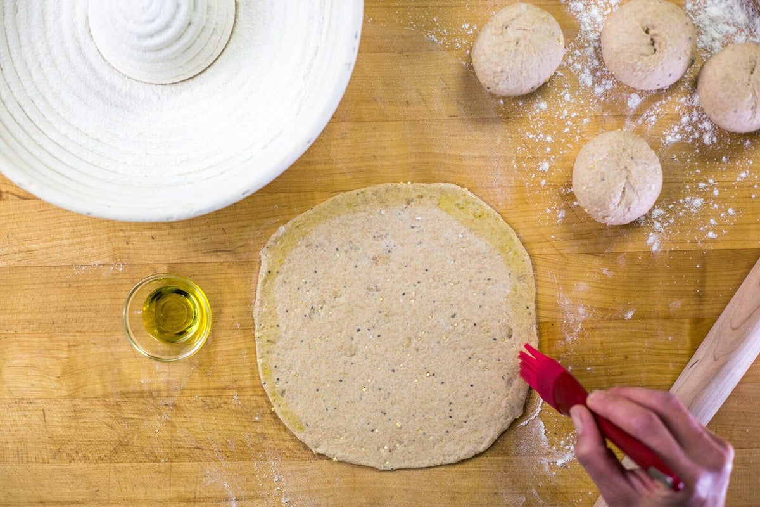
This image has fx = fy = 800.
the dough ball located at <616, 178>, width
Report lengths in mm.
68mm
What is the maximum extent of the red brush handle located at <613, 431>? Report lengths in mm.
107mm
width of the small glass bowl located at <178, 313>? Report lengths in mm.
68mm
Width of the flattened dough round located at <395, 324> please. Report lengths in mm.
214mm
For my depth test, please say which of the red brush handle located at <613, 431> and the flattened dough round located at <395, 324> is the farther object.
the flattened dough round
